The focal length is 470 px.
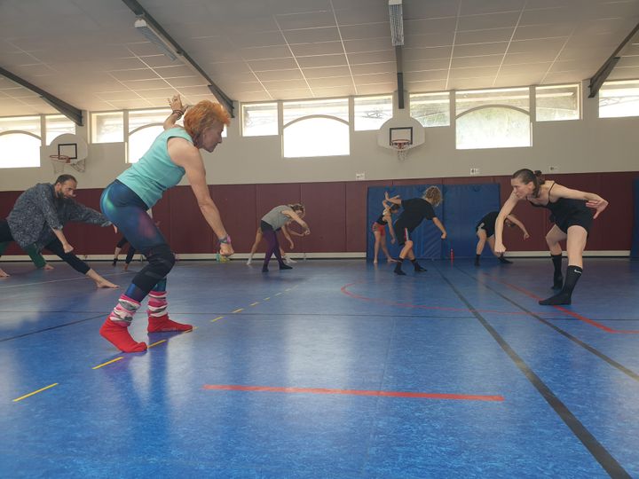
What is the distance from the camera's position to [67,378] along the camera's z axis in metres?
2.48

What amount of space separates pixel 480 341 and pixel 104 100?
15.9 metres

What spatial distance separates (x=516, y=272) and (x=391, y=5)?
6.04 metres

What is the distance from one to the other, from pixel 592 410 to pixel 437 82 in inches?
539

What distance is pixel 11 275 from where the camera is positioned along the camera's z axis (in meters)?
9.77

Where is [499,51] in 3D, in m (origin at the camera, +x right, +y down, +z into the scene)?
(4.76, -4.99, 12.34)

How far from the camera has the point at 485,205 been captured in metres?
13.9

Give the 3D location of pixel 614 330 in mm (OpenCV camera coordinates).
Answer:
(2219, 684, 3502)

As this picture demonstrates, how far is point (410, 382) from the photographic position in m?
2.34

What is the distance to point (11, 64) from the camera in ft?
43.1

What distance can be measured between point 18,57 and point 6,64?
2.52 feet

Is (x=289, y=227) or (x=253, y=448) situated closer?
(x=253, y=448)

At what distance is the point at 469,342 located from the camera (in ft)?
10.5

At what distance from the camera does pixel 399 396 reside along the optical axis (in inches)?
84.2

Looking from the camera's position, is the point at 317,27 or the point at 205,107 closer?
the point at 205,107

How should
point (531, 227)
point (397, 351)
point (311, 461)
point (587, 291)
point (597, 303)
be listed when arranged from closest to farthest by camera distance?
1. point (311, 461)
2. point (397, 351)
3. point (597, 303)
4. point (587, 291)
5. point (531, 227)

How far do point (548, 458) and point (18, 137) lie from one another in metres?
20.1

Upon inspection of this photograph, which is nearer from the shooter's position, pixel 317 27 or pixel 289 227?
pixel 317 27

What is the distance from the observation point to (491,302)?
5.08m

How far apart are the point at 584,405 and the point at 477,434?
614mm

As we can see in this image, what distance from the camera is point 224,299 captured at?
5652 millimetres

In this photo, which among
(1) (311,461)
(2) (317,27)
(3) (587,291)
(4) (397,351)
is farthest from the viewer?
(2) (317,27)

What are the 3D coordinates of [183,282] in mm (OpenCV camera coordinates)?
(-2327, 735, 7957)
